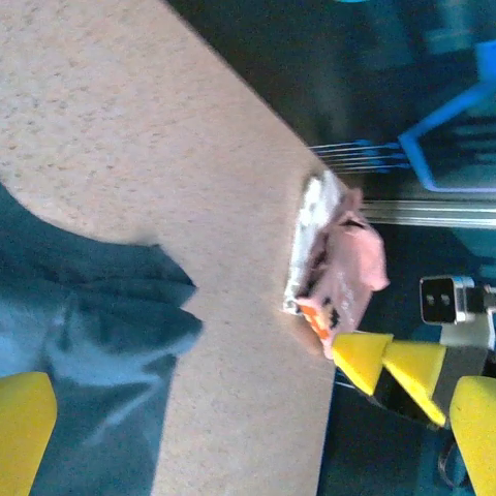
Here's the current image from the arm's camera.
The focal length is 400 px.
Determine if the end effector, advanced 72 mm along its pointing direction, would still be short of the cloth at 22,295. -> Yes
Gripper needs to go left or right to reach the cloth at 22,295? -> Left
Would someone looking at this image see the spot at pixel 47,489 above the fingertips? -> No
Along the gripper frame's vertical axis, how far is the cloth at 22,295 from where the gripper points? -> Down: 54 mm
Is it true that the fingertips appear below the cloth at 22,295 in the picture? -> Yes
